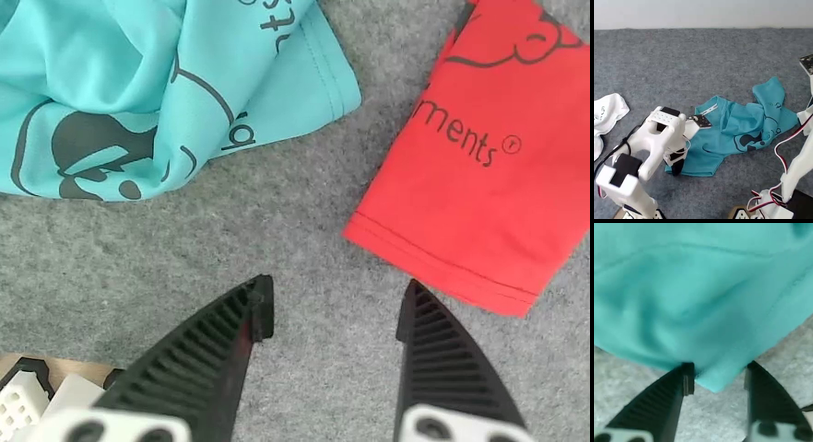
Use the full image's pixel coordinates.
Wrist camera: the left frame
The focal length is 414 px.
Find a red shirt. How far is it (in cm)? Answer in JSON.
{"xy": [479, 176], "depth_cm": 24.3}
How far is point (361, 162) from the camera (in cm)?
25.6
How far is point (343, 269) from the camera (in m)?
0.272
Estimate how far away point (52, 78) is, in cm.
19.0
